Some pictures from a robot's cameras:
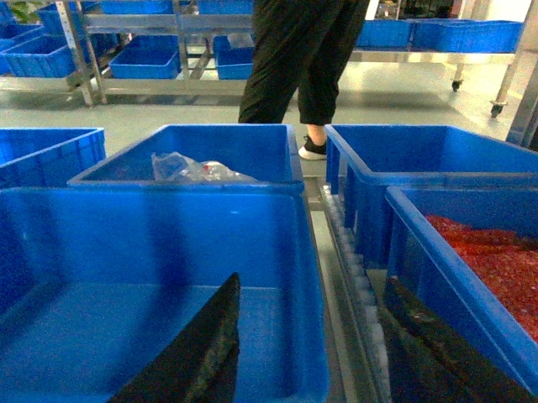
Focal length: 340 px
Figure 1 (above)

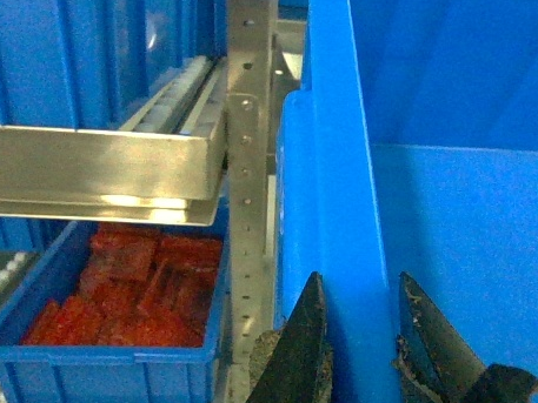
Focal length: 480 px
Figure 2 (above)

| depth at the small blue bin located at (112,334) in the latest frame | 94.3 cm |
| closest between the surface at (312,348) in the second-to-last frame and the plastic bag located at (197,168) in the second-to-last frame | the surface at (312,348) in the second-to-last frame |
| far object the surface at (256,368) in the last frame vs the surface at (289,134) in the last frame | the surface at (289,134) in the last frame |
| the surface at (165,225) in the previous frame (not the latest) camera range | 47.5 cm |
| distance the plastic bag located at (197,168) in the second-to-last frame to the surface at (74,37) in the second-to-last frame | 204.7 cm |
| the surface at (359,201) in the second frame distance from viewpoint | 10.6 cm |
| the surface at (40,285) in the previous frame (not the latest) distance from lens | 52.5 cm |
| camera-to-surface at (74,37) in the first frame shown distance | 213.4 cm |
